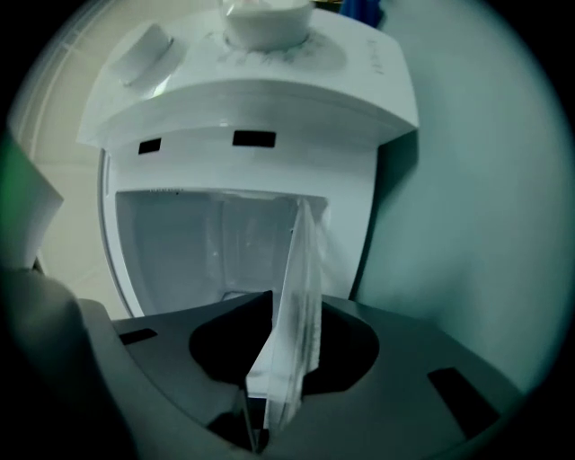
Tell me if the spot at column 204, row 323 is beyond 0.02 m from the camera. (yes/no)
yes

